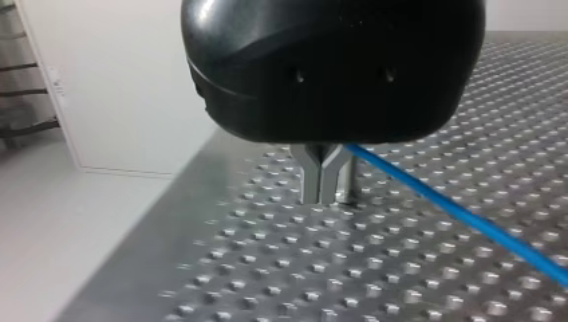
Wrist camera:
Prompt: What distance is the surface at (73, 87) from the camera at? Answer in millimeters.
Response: Looks like 1413 mm.

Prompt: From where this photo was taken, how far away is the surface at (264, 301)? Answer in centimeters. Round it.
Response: It's about 21 cm away.

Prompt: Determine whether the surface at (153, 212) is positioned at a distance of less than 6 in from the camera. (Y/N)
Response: N

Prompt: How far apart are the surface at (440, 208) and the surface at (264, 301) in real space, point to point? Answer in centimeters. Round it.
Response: About 13 cm, straight-line.

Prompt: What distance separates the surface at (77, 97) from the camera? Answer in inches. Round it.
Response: Its depth is about 56 in.

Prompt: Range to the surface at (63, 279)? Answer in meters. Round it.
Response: Somewhere near 1.12 m.

